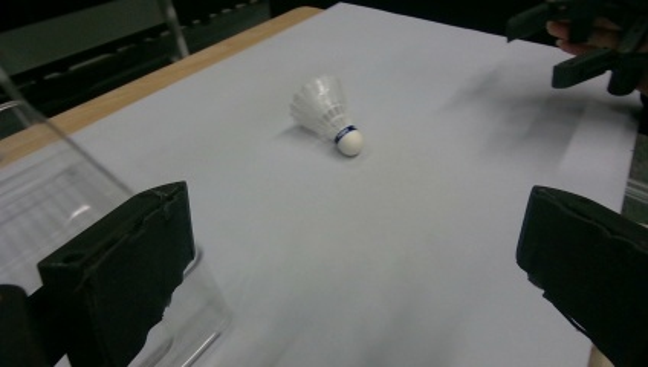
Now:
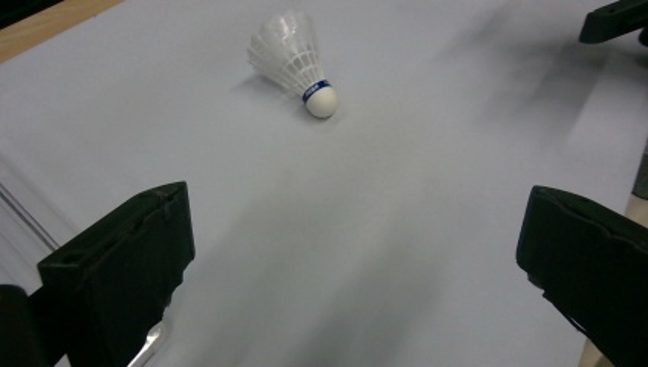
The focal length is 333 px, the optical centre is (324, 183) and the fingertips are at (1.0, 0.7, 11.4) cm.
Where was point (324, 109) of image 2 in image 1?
[353, 148]
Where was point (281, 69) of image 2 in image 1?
[318, 118]
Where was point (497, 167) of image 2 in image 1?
[499, 189]
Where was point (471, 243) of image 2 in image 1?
[481, 251]
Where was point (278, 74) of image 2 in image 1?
[315, 122]
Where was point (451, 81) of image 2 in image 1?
[456, 126]
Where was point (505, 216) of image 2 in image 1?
[509, 228]
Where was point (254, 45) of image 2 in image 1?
[296, 100]
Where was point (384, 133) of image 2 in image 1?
[403, 166]
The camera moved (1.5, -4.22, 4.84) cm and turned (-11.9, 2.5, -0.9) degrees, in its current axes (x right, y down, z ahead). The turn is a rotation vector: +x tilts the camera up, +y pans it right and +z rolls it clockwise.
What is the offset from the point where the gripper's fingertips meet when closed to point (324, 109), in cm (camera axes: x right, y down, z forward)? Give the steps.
Same point in image 1: (353, 148)
Lens distortion: small
Corrected for the turn = (353, 148) rotated by (11.9, -2.5, 0.9) degrees = (340, 76)
Parallax in y = 76 − 109 = -33 px
Pixels from centre = 76 − 183 = -107 px
Depth = (focal length × move down − pixels from centre × move ahead) / parallax = (333 × (-4.22) − (-107) × 4.84) / (-33) = (-1405.26 − (-517.88)) / (-33) = -887.38 / (-33) = 26.9 cm
Right of the camera = (x − centre x) × depth / focal length = (324 − 324) × 26.9 / 333 = 0.0 cm
Down from the camera = (y − centre y) × depth / focal length = (109 − 183) × 26.9 / 333 = -6.0 cm
Offset = (right, down, depth) − fingertips = (0.0, -6.0, 26.9) − (1.0, 0.7, 11.4) = (-1.0, -6.7, 15.5) cm
If I closed now, would that point be between the fingertips? no
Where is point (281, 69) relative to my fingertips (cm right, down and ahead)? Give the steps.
Same point in image 1: (318, 118)
Lens distortion: small
Corrected for the turn = (318, 118) rotated by (11.9, -2.5, 0.9) degrees = (304, 42)
Parallax in y = 42 − 69 = -27 px
Pixels from centre = 42 − 183 = -141 px
Depth = (focal length × move down − pixels from centre × move ahead) / parallax = (333 × (-4.22) − (-141) × 4.84) / (-27) = (-1405.26 − (-682.44)) / (-27) = -722.82 / (-27) = 26.8 cm
Right of the camera = (x − centre x) × depth / focal length = (281 − 324) × 26.8 / 333 = -3.5 cm
Down from the camera = (y − centre y) × depth / focal length = (69 − 183) × 26.8 / 333 = -9.2 cm
Offset = (right, down, depth) − fingertips = (-3.5, -9.2, 26.8) − (1.0, 0.7, 11.4) = (-4.5, -9.9, 15.4) cm
If I closed now, would that point be between the fingertips? no
